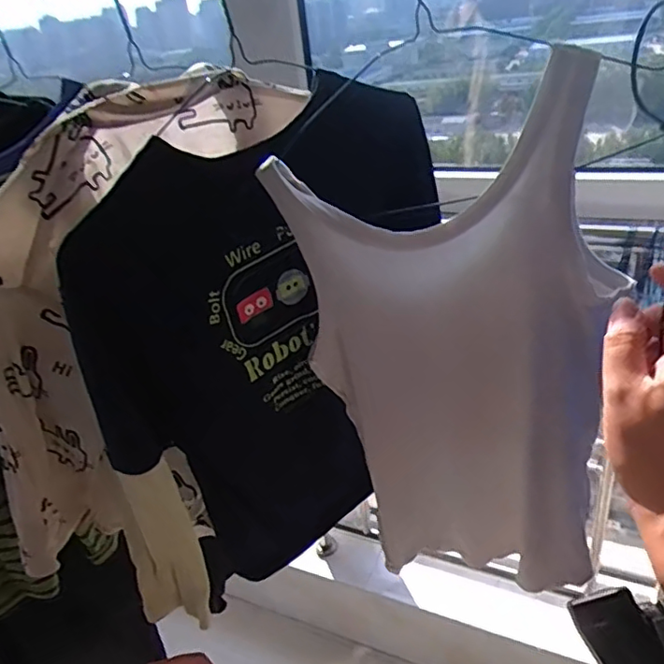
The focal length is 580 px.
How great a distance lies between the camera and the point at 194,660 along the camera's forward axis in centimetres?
47.1

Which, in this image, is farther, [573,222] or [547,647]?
[547,647]

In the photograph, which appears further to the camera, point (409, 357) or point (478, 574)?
point (478, 574)

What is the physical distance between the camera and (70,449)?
594 mm

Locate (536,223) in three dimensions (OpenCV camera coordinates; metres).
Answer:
(0.162, -0.085, 0.462)

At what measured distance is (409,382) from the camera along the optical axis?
1.917 ft

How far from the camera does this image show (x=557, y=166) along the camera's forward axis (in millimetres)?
439

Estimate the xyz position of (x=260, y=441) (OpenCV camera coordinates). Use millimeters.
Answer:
(-78, 120, 636)

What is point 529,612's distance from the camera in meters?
1.395

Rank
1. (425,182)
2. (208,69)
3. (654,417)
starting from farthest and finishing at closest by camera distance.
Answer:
(425,182)
(208,69)
(654,417)

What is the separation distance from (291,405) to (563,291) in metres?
0.298

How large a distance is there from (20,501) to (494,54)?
3.859 ft

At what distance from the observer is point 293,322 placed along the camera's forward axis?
23.21 inches

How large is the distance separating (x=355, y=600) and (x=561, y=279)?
4.257 feet

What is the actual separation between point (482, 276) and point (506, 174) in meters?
0.090

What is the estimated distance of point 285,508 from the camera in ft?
2.277

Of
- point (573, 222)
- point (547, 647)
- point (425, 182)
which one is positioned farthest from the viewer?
point (547, 647)

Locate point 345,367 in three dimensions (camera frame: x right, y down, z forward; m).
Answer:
(0.013, 0.035, 0.579)

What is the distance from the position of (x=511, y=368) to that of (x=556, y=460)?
10.1cm

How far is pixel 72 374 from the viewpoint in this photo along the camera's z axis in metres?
0.560

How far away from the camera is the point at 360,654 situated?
151.2 cm

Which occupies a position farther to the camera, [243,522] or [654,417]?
[243,522]

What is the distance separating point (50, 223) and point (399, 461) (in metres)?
0.415
